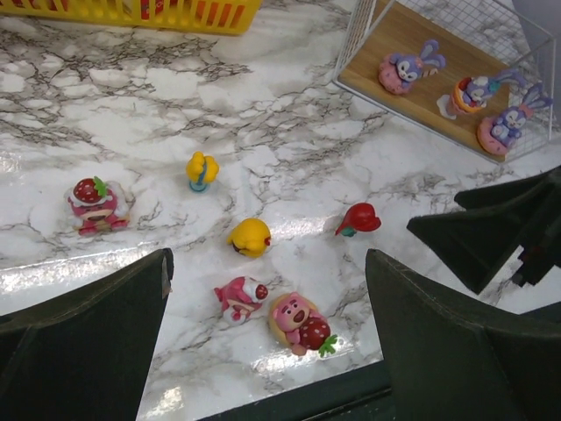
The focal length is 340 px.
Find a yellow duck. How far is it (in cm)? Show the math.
Pixel: (250, 237)
Endpoints: (238, 225), (266, 250)
Apparent span = √((266 - 238)² + (250 - 225)²) = 38 px
True span ≈ 3.7 cm
Distance from the camera = focal length · true span / apparent span = 340 · 3.7 / 38 = 33.1 cm
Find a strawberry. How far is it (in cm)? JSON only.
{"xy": [302, 322], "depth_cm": 34.1}
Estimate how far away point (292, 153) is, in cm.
42.5
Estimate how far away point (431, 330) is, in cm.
8.4
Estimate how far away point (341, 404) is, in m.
0.372
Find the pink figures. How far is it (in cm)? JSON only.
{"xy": [238, 300], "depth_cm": 31.6}
